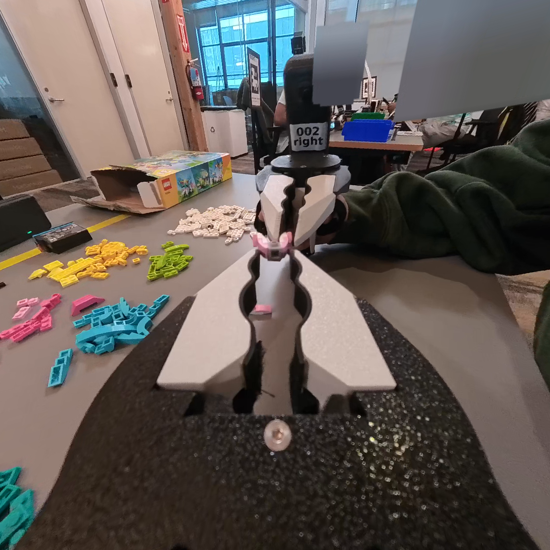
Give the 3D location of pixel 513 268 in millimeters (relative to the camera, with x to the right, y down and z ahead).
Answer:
(282, -8, 273)

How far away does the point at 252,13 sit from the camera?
14.161 ft

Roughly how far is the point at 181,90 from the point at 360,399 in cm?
391.6

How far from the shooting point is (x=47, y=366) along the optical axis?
0.191m

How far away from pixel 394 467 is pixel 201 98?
391.7 cm

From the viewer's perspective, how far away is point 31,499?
0.123 metres

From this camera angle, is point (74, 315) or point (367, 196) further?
point (367, 196)

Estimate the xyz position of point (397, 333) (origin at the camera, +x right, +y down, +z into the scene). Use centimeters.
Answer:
(4.2, 2.0, 7.9)

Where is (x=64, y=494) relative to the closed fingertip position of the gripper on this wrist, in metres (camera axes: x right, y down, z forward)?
(-0.041, 0.057, -0.108)

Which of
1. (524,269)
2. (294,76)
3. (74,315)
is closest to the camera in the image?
(294,76)

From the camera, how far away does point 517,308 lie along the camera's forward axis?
1172mm

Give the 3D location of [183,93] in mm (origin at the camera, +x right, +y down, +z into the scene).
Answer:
(-1173, -2314, 2948)

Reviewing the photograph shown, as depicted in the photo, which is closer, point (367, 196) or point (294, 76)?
point (294, 76)

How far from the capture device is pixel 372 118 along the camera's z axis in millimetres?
1984

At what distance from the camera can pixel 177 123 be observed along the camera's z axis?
446.3cm

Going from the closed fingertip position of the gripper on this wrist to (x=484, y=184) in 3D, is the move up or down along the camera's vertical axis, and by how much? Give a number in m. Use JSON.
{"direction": "up", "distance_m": 0.083}

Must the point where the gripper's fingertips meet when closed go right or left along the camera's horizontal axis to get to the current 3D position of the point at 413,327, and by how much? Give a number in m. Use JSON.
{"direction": "right", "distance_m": 0.130}

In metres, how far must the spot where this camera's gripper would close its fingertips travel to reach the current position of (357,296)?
0.140

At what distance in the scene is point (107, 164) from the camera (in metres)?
3.526

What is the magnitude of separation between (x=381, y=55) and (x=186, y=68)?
430.5 cm

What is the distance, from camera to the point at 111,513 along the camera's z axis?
40 millimetres

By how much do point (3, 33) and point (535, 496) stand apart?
4.547 meters

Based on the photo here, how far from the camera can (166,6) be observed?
2.512 m

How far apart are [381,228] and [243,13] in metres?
6.392

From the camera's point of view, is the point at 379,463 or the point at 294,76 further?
the point at 294,76

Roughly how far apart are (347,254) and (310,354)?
0.271m

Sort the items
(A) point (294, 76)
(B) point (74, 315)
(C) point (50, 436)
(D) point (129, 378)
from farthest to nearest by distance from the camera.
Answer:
1. (B) point (74, 315)
2. (A) point (294, 76)
3. (C) point (50, 436)
4. (D) point (129, 378)
